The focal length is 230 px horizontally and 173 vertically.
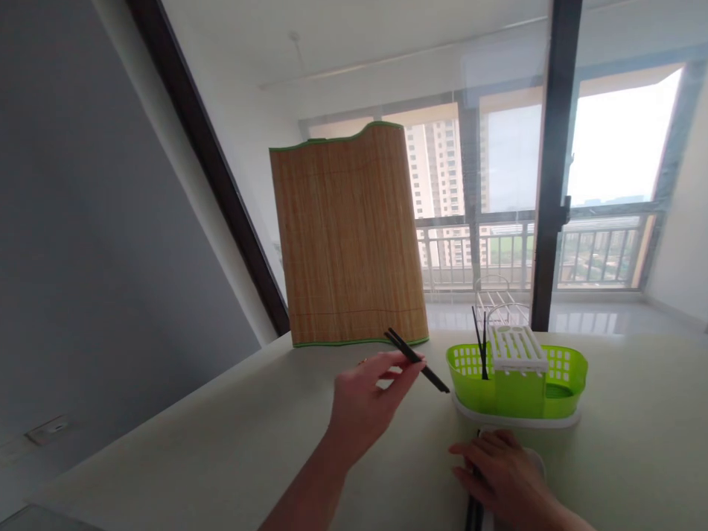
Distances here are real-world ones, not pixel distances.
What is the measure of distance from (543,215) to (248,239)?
3.631 feet

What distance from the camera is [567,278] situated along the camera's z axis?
6.839 feet

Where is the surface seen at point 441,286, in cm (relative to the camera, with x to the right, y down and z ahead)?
(109.5, 34.9, 281.0)

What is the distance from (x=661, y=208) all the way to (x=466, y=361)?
0.80 metres

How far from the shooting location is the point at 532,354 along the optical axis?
28.7cm

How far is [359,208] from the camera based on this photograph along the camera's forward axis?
72.9 centimetres

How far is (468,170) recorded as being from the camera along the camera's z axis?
64.10 inches

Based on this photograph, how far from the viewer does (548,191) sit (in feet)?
1.78

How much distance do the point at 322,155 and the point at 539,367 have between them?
2.891 feet

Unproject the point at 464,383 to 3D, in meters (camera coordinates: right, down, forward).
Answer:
(0.192, 0.284, 0.374)

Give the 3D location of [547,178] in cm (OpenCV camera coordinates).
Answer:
(52.0, -32.2, 53.5)

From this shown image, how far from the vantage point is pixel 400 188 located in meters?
0.66

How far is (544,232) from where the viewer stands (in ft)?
1.89

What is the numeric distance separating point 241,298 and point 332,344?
56.7 cm

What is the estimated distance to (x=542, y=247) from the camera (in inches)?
23.15

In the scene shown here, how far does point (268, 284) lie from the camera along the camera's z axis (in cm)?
119.5

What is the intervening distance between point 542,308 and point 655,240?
2177 millimetres

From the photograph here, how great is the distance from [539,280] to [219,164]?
1238mm
